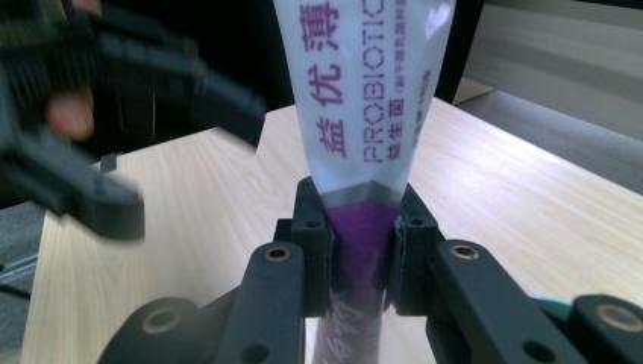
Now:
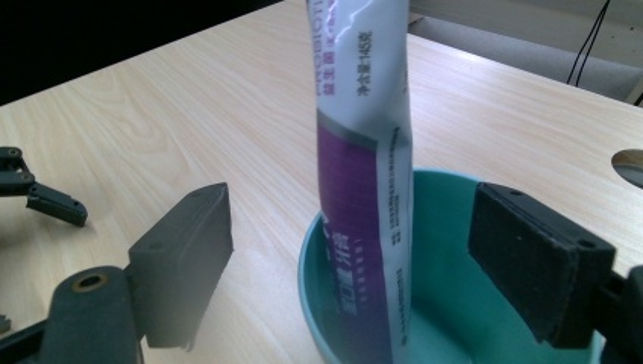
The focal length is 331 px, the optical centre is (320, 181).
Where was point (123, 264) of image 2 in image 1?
hidden
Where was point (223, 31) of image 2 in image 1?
hidden
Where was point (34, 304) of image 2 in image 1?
hidden
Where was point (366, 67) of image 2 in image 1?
moved
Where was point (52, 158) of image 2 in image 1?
[196, 198]
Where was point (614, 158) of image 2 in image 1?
out of view
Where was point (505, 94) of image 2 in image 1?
[599, 209]
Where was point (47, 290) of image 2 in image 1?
hidden
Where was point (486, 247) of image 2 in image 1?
on the gripper
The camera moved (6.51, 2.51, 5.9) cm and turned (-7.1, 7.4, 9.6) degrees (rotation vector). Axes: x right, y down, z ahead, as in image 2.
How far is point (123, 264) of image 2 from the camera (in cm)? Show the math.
Match in image 1: hidden, so can't triangulate
Depth by eye ≈ 23.2 cm
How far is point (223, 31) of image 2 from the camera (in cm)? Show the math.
Match in image 1: hidden, so can't triangulate
Depth by eye ≈ 50.5 cm
